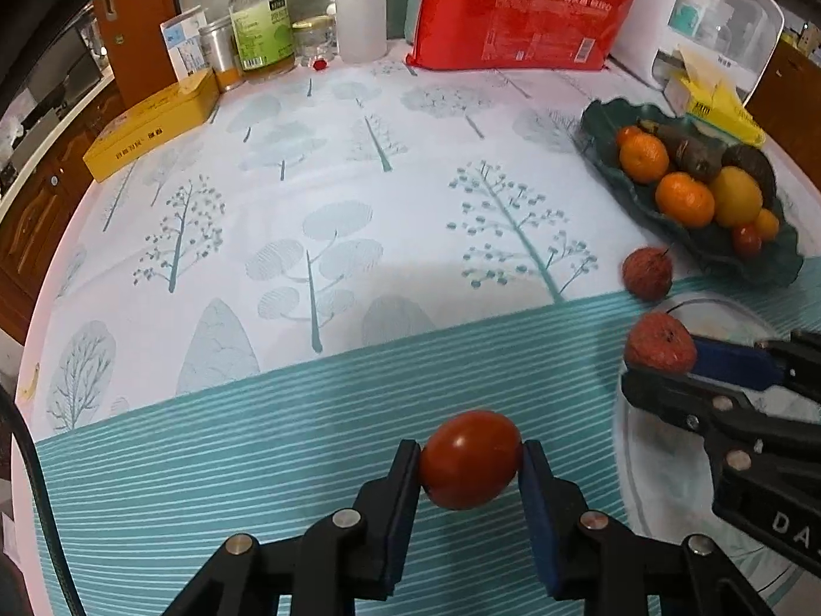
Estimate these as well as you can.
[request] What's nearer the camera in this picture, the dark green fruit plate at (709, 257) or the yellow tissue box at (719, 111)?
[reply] The dark green fruit plate.
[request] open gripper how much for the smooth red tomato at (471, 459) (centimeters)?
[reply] 3.4 centimeters.
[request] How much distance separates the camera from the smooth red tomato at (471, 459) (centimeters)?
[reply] 10.1 centimeters.
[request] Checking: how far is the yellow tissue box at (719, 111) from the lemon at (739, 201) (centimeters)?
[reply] 24.1 centimeters.
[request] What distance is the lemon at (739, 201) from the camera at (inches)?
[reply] 7.8 inches.
